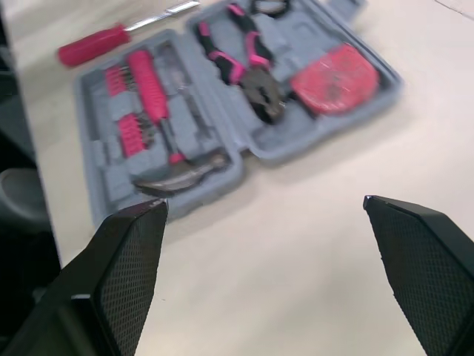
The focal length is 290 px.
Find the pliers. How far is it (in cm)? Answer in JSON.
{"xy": [255, 81], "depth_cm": 24.1}
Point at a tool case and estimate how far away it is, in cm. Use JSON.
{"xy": [226, 126], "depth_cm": 23.7}
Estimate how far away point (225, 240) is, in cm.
20.9
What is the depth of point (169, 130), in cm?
25.6
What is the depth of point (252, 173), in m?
0.229
